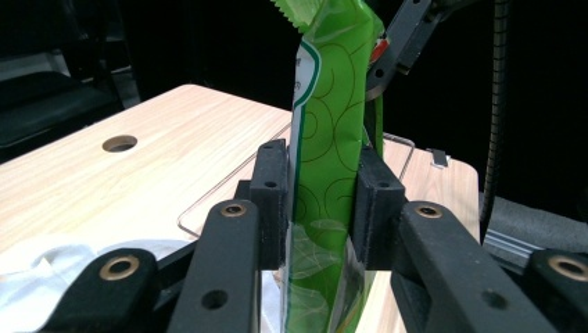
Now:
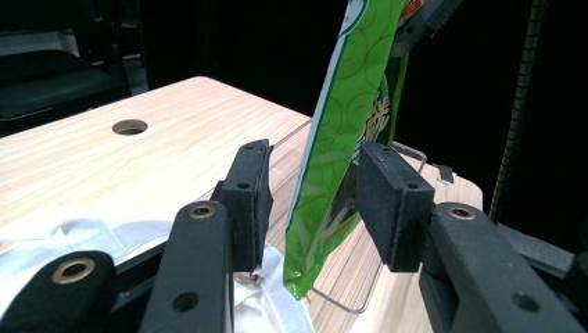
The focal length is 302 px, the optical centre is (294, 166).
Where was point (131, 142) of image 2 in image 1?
[121, 158]
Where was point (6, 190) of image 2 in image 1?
[1, 220]
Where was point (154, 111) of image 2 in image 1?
[143, 125]
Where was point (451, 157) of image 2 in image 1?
[448, 138]
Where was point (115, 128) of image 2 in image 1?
[105, 146]
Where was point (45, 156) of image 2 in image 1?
[37, 181]
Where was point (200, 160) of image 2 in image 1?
[191, 169]
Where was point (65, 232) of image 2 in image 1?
[51, 260]
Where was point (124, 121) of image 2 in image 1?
[113, 138]
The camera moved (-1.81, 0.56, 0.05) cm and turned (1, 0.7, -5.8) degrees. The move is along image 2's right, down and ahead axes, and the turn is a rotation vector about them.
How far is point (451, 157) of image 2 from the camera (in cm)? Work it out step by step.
In image 1: (448, 138)
Lens distortion: small
With the camera's turn undone = (448, 138) rotated by (-1, -0.7, 5.8) degrees = (445, 159)
Shift in x = 445 - 451 = -6 px, too small to triangulate
Estimated depth ≈ 104.7 cm
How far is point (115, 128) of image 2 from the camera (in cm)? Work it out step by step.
In image 1: (105, 146)
Lens distortion: small
With the camera's turn undone = (105, 146) rotated by (-1, -0.7, 5.8) degrees = (103, 132)
Shift in x = 103 - 115 = -12 px
Pixels from centre = 103 - 294 = -191 px
Depth = (focal length × move right - pixels from centre × move ahead) / shift = (302 × (-1.81) - (-191) × 0.05) / (-12) = (-546.62 - (-9.55)) / (-12) = -537.07 / (-12) = 44.8 cm
